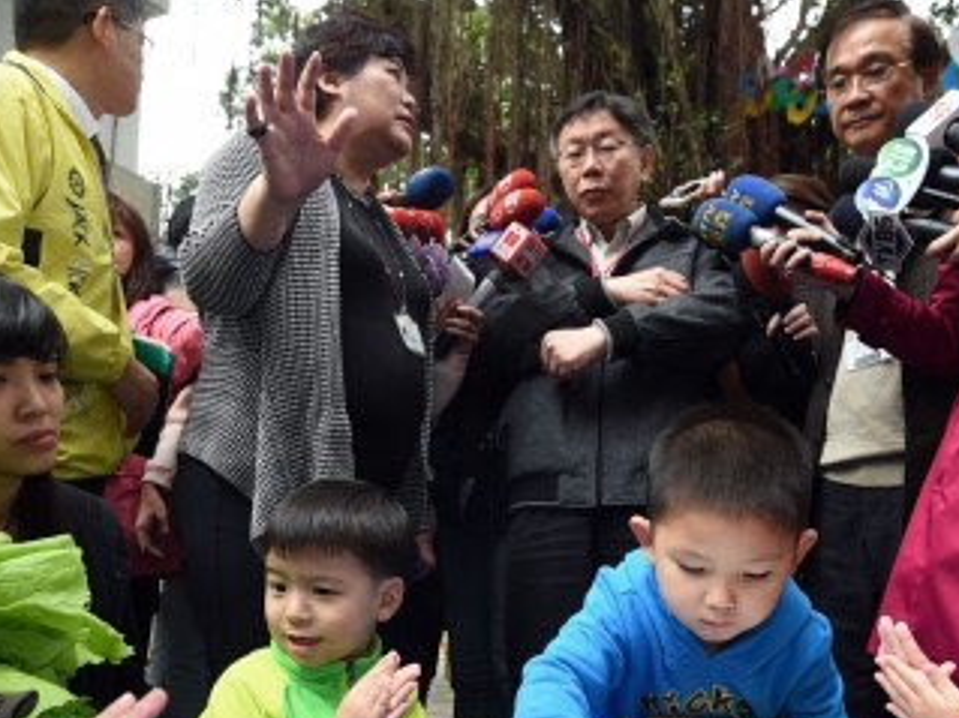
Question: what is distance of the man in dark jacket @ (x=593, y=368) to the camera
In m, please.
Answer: Roughly 2.296 metres from the viewpoint.

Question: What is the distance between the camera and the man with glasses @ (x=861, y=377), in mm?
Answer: It's 2175 millimetres away.

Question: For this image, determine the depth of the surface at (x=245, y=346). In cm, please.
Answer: The surface at (x=245, y=346) sits about 209.4 centimetres away.

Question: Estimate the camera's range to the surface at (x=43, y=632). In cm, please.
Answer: Estimated at 130.9 centimetres.

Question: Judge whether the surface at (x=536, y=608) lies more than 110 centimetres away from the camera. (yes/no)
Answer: yes

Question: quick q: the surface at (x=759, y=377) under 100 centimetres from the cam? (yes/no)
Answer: no

